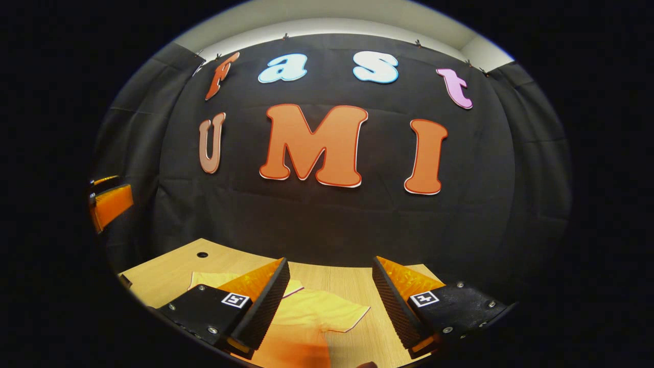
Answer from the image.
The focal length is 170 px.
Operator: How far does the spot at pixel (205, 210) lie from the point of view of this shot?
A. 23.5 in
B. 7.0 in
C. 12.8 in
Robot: A
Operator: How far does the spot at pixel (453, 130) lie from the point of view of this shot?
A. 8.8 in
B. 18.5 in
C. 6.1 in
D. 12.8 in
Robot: B
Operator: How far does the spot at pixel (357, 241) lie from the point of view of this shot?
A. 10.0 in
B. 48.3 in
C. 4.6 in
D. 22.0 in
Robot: D
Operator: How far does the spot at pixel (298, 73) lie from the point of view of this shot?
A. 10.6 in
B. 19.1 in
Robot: B
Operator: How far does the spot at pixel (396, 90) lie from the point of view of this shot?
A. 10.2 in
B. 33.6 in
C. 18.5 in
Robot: C
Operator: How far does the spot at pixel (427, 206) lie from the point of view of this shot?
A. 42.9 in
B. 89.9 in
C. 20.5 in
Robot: C
